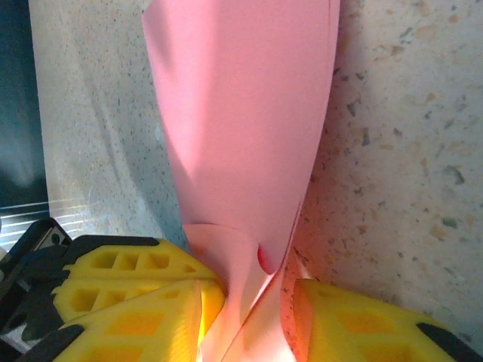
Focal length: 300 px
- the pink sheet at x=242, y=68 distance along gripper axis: 4.5 centimetres.
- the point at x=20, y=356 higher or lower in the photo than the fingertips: Lower.
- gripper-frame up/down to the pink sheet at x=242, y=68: 6.3 centimetres up.
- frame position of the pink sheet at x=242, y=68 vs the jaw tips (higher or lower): Higher.
